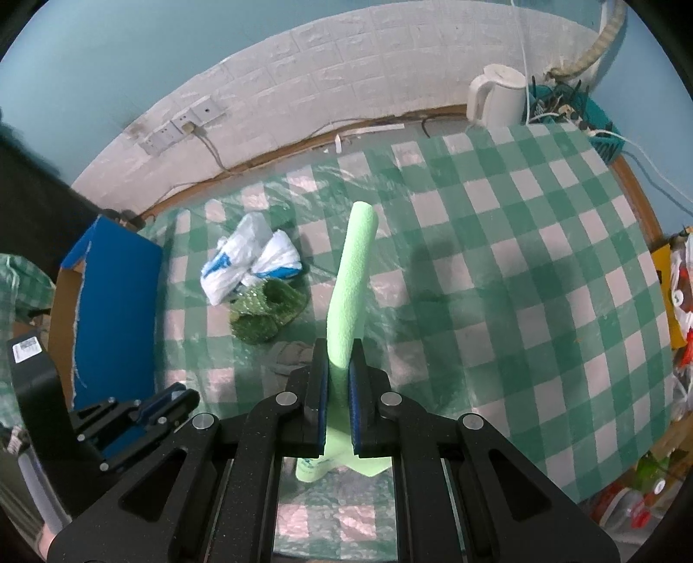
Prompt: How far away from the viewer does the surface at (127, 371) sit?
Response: 22.0 centimetres.

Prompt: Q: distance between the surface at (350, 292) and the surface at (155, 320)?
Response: 29.1 centimetres.

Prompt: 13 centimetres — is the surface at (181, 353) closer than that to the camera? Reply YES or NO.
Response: NO.

